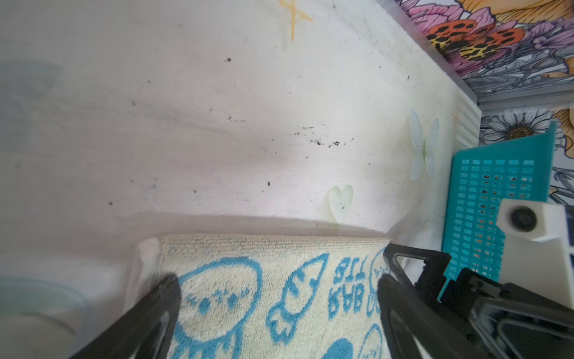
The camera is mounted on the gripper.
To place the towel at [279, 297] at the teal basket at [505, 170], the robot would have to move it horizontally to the right in the image.
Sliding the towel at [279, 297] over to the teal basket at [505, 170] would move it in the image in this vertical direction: up.
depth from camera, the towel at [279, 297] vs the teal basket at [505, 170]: closer
